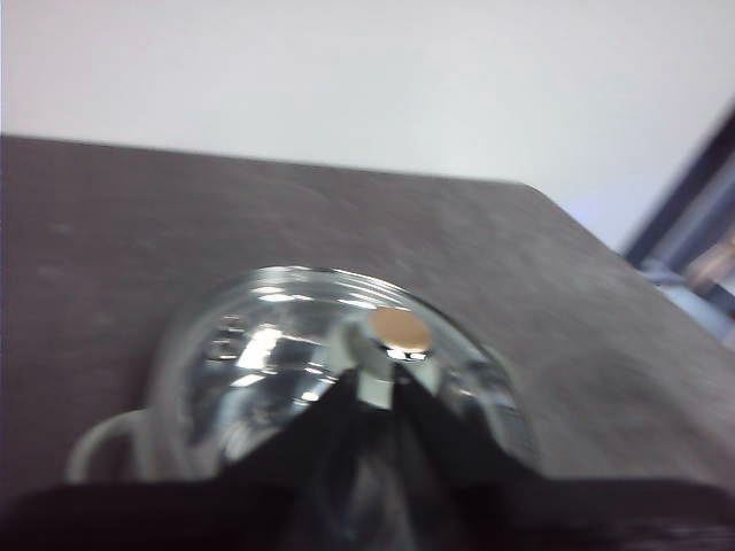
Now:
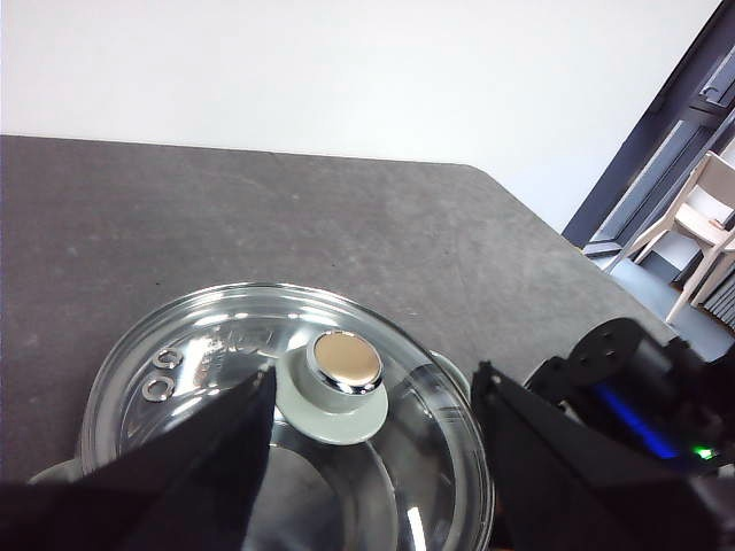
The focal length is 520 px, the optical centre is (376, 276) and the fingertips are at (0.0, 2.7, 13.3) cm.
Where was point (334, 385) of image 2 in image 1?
[388, 352]
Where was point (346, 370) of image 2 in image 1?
[400, 339]
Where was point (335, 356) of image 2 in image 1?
[390, 326]
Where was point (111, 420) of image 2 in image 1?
[179, 375]
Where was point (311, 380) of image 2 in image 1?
[367, 347]
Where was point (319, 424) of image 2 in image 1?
[371, 390]
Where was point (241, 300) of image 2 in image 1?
[299, 282]
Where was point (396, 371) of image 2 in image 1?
[442, 358]
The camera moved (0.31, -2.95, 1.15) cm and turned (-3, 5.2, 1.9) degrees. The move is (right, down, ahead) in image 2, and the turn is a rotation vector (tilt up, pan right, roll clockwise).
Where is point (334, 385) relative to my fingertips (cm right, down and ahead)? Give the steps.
Same point in image 1: (388, 352)
Lens distortion: small
With the camera's turn undone = (388, 352) rotated by (3, -5.2, -1.9) degrees = (343, 325)
Disparity in y = 325 - 385 = -60 px
Pixels from centre = 325 - 276 = 49 px
Depth = (focal length * move down - pixels from centre * move ahead) / disparity = (520 * (-2.95) - 49 * 1.15) / (-60) = (-1534 - 56.35) / (-60) = -1590.35 / (-60) = 26.5 cm
Right of the camera = (x - centre x) * depth / focal length = (334 - 376) * 26.5 / 520 = -2.1 cm
Down from the camera = (y - centre y) * depth / focal length = (385 - 276) * 26.5 / 520 = 5.6 cm
Offset = (right, down, depth) - fingertips = (-2.1, 5.6, 26.5) - (0.0, 2.7, 13.3) = (-2.1, 2.9, 13.2) cm
Would closing now pinch that exact spot? no
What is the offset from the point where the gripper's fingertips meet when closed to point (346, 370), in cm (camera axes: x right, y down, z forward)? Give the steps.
Same point in image 1: (400, 339)
Lens distortion: small
With the camera's turn undone = (400, 339) rotated by (3, -5.2, -1.9) degrees = (354, 311)
Disparity in y = 311 - 370 = -59 px
Pixels from centre = 311 - 276 = 35 px
Depth = (focal length * move down - pixels from centre * move ahead) / disparity = (520 * (-2.95) - 35 * 1.15) / (-59) = (-1534 - 40.25) / (-59) = -1574.25 / (-59) = 26.7 cm
Right of the camera = (x - centre x) * depth / focal length = (346 - 376) * 26.7 / 520 = -1.5 cm
Down from the camera = (y - centre y) * depth / focal length = (370 - 276) * 26.7 / 520 = 4.8 cm
Offset = (right, down, depth) - fingertips = (-1.5, 4.8, 26.7) - (0.0, 2.7, 13.3) = (-1.5, 2.1, 13.4) cm
Would closing now pinch that exact spot? no
